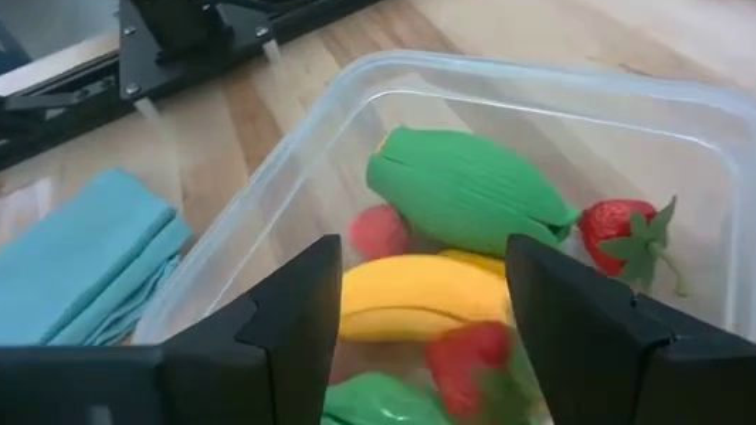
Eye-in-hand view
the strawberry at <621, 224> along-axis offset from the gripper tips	0.063 meters.
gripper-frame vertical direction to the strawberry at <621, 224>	Down.
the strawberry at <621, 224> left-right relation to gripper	Right.
